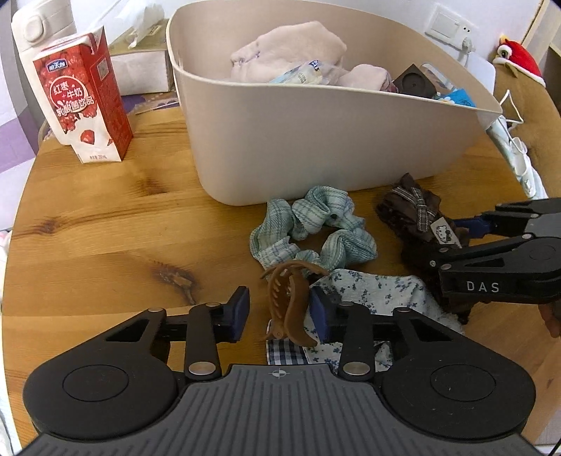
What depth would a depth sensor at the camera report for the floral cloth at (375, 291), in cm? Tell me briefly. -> Close to 16.5 centimeters.
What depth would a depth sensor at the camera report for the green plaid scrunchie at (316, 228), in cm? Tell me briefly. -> Close to 18.2 centimeters.
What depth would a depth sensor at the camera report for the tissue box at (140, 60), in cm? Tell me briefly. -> Close to 23.0 centimeters.
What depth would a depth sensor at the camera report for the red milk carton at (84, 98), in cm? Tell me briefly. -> Close to 14.9 centimeters.
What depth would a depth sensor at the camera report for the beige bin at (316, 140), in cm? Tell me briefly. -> Close to 14.5 centimeters.
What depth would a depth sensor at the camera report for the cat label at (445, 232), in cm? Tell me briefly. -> Close to 16.3 centimeters.
